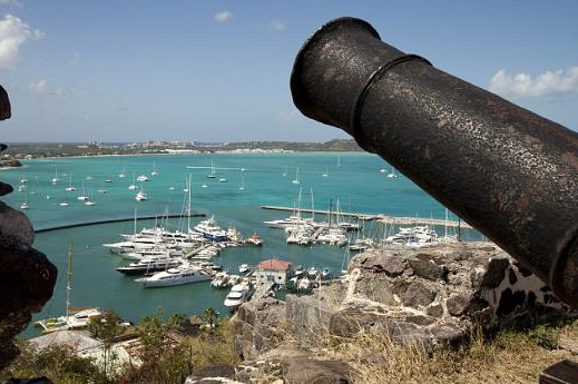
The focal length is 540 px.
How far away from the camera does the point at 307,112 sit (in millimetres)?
2177

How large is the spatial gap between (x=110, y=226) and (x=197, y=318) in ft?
117

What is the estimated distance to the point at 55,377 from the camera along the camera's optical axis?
7437 mm

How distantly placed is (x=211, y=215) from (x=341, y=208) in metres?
19.9

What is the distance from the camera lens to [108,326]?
51.4ft

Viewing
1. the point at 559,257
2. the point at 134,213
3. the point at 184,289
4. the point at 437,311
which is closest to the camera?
the point at 559,257

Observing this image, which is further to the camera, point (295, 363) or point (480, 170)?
point (295, 363)

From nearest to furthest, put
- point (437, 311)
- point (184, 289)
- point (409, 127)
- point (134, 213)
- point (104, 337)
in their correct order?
1. point (409, 127)
2. point (437, 311)
3. point (104, 337)
4. point (184, 289)
5. point (134, 213)

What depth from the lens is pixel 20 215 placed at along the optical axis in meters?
2.22

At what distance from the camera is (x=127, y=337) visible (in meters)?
14.0

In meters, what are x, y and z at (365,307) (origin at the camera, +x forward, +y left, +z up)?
(5.01, -0.70, -1.06)

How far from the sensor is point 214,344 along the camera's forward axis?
998 cm

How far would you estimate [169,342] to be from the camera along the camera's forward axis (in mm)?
9042

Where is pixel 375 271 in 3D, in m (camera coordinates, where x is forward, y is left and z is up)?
(5.29, -0.84, -0.76)

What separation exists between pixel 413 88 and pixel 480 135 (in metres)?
0.29

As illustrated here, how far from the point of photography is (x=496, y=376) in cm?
399

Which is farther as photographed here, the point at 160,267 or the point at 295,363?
the point at 160,267

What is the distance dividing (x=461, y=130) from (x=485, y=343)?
3331 mm

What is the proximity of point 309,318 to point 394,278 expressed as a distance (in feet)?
2.99

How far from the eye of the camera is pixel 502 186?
5.10 feet

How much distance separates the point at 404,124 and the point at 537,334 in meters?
3.68

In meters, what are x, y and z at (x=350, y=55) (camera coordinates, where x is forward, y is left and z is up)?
(1.94, -0.22, 0.49)

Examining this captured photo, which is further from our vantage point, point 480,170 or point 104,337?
point 104,337
